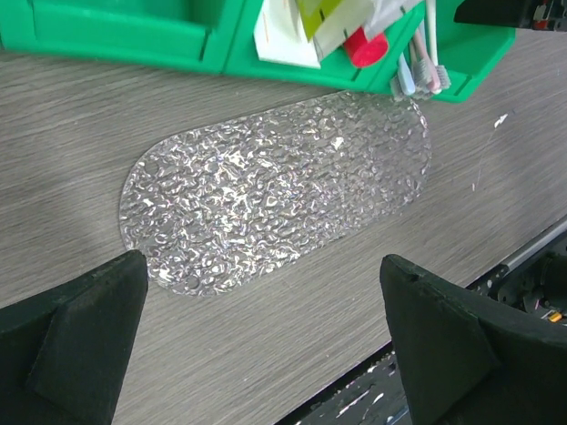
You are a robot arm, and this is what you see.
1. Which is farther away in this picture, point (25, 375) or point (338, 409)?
point (338, 409)
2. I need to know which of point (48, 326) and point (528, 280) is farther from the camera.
point (528, 280)
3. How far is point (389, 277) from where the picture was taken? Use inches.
5.4
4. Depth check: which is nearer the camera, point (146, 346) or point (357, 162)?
point (146, 346)
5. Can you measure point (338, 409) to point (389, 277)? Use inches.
9.9
